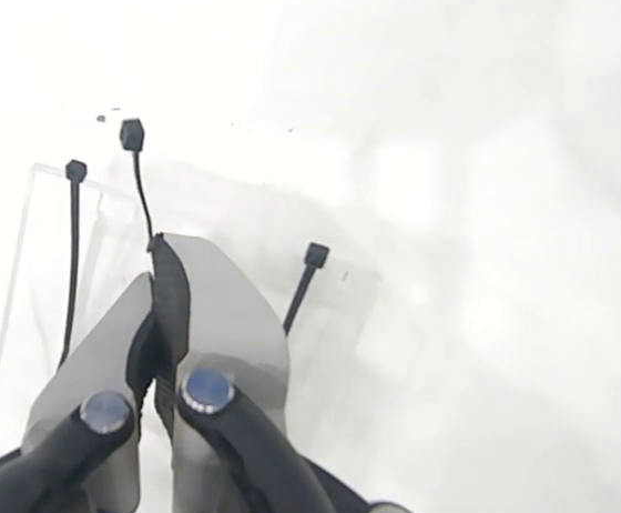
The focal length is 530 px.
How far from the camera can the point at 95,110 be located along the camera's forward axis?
5.93 inches

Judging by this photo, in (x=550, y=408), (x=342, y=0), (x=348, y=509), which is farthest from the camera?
(x=550, y=408)

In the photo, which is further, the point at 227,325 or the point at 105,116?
the point at 105,116

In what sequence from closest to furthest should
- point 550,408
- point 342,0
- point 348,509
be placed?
point 348,509, point 342,0, point 550,408

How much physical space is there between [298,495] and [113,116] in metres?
0.130

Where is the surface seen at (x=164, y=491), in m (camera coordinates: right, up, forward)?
(-0.052, -0.087, 0.174)

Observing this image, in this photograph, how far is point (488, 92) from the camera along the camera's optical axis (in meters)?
0.148

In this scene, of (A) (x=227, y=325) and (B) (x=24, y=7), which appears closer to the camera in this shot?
(A) (x=227, y=325)

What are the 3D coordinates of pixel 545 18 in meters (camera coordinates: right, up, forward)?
(0.053, 0.056, 0.144)

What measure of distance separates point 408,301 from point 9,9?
15.5 centimetres

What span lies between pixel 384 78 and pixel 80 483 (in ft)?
0.418

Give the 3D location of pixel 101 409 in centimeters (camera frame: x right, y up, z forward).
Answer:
(-2.8, -2.1, 6.4)

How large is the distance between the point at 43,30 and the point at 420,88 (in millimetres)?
114

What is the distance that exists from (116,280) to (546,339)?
127 mm

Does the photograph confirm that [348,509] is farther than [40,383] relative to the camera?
No

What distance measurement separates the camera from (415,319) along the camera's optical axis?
0.161 meters

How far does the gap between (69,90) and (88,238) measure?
48 mm

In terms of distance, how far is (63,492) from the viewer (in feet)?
0.184

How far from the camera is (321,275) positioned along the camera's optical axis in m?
0.160

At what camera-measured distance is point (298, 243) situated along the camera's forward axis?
158 mm

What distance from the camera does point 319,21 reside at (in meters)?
0.145

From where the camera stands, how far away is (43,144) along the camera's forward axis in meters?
0.153

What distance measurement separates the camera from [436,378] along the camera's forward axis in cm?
16.4
